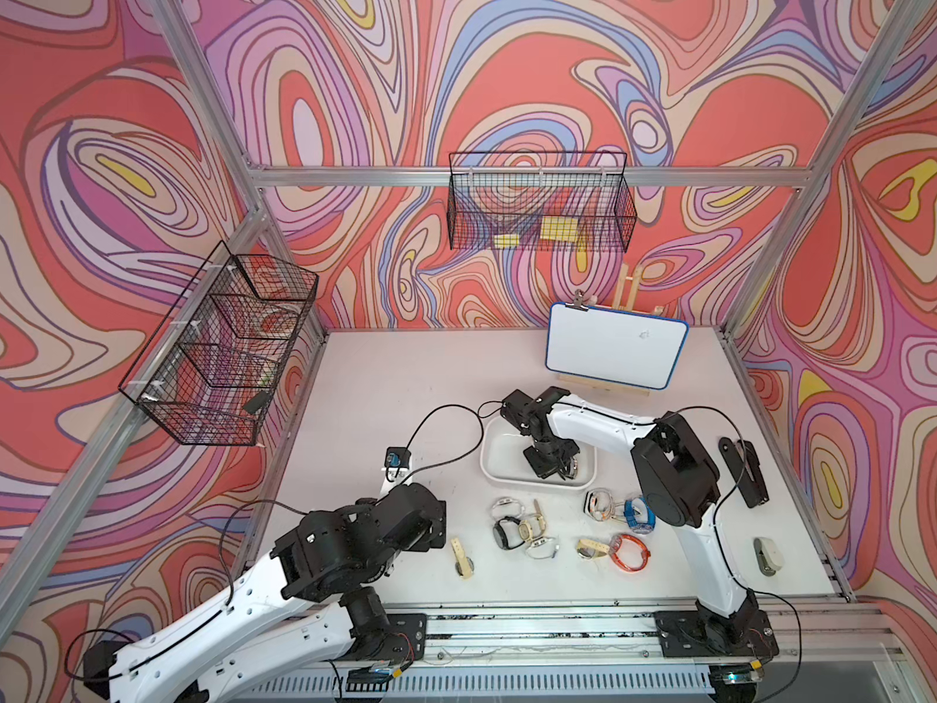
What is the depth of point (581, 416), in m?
0.660
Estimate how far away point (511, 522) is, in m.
0.866
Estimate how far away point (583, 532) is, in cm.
87.7
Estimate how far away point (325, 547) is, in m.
0.458
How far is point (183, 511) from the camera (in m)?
0.751
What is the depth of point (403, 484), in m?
0.517
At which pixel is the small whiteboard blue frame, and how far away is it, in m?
(572, 335), 1.010 m
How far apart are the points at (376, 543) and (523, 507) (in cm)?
44.2
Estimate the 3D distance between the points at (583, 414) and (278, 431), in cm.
79.3
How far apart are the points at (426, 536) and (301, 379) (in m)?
0.814
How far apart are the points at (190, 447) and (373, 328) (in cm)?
59.0
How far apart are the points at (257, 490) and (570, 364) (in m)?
0.787
